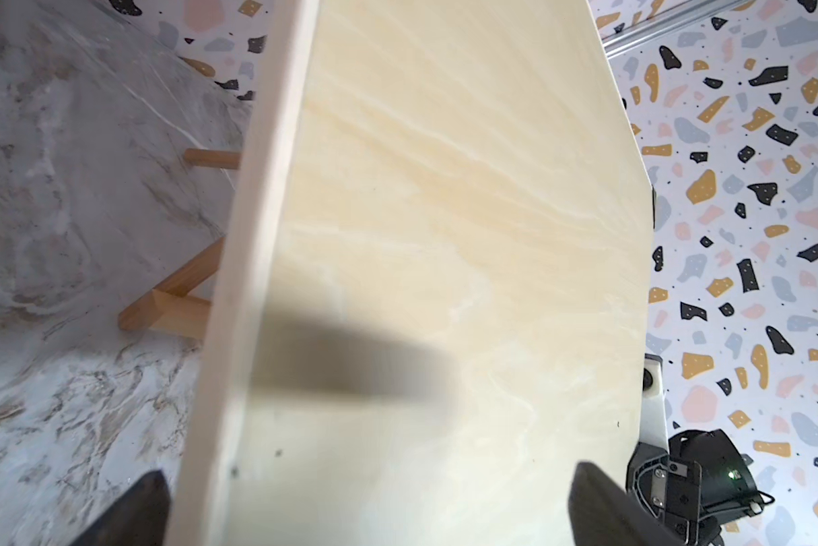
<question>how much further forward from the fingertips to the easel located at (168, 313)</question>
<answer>24.0 centimetres</answer>
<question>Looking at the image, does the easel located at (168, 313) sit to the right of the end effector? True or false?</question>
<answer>false</answer>
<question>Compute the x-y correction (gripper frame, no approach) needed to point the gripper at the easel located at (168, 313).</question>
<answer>16.8 centimetres left / 13.5 centimetres down</answer>
